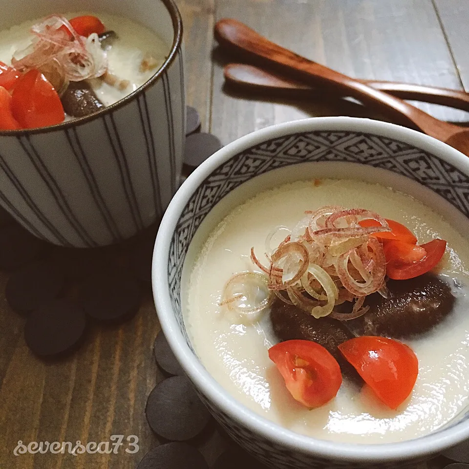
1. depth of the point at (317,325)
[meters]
~0.214 meters.
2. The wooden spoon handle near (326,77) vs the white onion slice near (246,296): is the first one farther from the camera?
Yes.
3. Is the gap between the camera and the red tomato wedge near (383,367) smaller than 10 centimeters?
No.
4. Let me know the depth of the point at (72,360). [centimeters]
~26.0 centimeters.
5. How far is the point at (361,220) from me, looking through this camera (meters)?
~0.226 meters.
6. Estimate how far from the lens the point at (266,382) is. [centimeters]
~20.9 centimeters.
